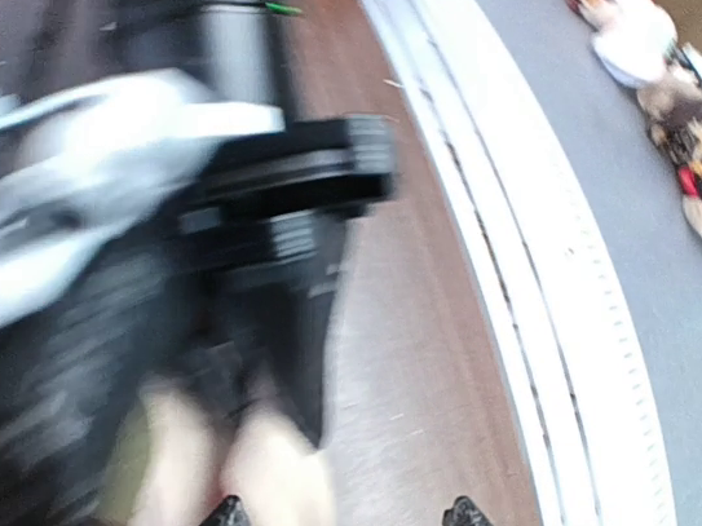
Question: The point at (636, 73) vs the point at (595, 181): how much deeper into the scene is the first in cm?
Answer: Taking the point at (595, 181) as the reference, the point at (636, 73) is farther away by 9 centimeters.

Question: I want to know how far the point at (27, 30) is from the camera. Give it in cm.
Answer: The estimated depth of the point at (27, 30) from the camera is 19 centimeters.

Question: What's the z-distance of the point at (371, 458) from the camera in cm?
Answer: The point at (371, 458) lies at roughly 17 centimeters from the camera.

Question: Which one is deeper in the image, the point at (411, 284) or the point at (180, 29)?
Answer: Checking the point at (180, 29) against the point at (411, 284), the farther from the camera turns out to be the point at (411, 284).

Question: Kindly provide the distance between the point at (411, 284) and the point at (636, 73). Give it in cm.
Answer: distance from the point at (411, 284) to the point at (636, 73) is roughly 43 centimeters

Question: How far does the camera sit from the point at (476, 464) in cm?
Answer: The range from the camera to the point at (476, 464) is 18 centimeters.

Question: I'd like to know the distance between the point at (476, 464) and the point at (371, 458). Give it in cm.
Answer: A straight line from the point at (476, 464) to the point at (371, 458) would be 5 centimeters long.

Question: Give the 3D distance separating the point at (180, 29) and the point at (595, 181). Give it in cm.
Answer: The real-world distance between the point at (180, 29) and the point at (595, 181) is approximately 32 centimeters.

